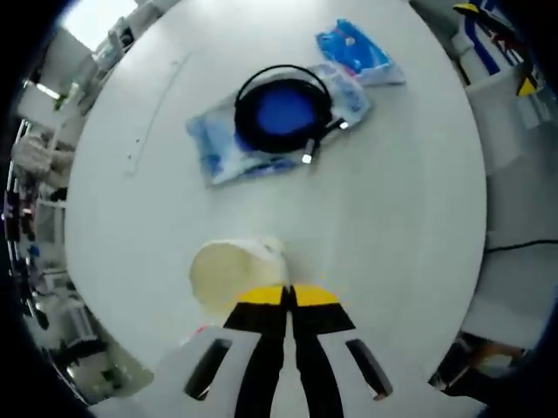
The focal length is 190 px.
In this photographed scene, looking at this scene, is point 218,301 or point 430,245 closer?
point 218,301

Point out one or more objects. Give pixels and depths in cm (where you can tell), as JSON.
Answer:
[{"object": "black coiled cable", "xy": [283, 111]}, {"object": "white round table", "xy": [410, 226], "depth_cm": 17.3}, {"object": "blue-and-white packet", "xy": [218, 148], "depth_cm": 19.7}, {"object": "pale cup", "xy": [234, 272], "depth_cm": 9.9}]

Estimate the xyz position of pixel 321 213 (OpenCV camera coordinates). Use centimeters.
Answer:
(3.6, 0.7, 18.8)

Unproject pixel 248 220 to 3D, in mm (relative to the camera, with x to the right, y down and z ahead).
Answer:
(-41, 15, 198)

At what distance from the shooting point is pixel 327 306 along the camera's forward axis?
0.081m

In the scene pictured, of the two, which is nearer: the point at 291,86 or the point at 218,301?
the point at 218,301

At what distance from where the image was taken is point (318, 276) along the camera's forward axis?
182mm

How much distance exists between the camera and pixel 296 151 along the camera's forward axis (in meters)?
0.189

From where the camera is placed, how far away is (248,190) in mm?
202

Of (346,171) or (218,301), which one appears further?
(346,171)

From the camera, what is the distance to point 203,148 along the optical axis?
0.190 meters

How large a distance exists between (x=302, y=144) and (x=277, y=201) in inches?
2.57

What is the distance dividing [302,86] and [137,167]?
287mm

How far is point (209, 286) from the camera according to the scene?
0.103 meters

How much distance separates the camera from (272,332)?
0.216 feet

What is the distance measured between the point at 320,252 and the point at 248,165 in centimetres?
11.9

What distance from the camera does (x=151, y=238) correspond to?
0.216 metres

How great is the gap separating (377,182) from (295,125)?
0.357ft
